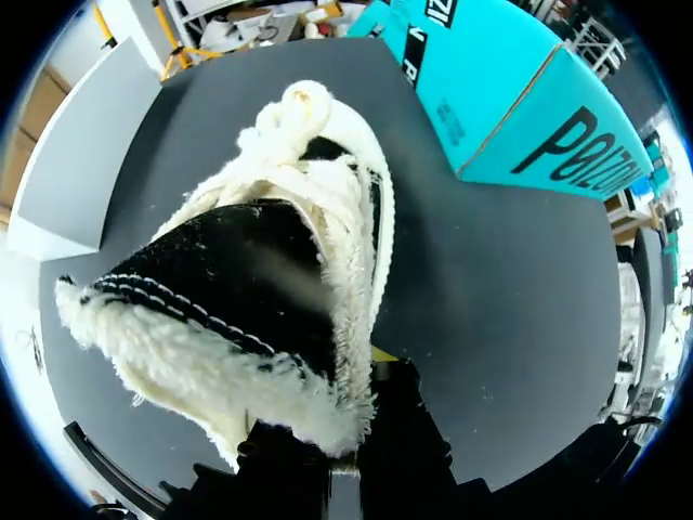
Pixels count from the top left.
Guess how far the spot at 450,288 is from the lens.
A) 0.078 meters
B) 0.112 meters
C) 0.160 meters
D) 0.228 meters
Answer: C
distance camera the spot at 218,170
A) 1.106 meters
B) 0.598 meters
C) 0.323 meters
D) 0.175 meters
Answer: D
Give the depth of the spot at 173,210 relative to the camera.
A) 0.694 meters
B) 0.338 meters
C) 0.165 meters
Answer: C
